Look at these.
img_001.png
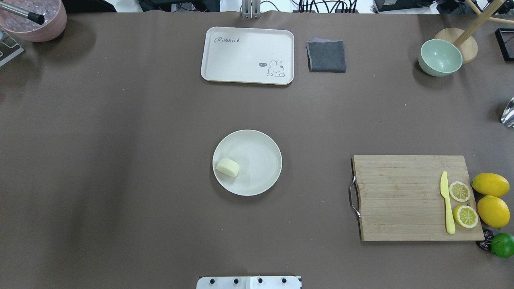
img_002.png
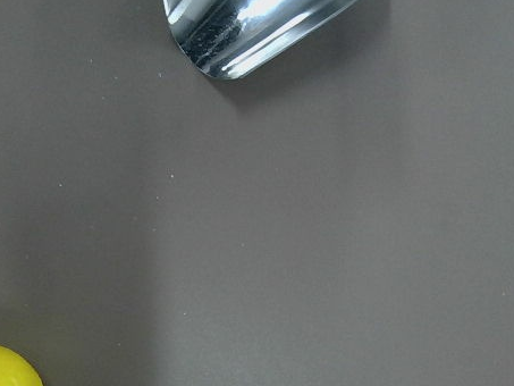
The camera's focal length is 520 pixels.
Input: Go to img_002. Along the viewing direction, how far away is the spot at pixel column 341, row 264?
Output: 33.4 centimetres
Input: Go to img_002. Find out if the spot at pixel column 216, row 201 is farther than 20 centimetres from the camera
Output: yep
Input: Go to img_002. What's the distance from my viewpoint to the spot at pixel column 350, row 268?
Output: 33.4 centimetres
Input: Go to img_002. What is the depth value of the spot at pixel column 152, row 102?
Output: 33.0 centimetres
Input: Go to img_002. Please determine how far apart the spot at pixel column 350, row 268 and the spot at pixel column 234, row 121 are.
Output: 11.8 centimetres
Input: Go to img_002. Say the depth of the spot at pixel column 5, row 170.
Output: 32.9 centimetres
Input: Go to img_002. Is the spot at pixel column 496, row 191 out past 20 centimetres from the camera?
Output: yep
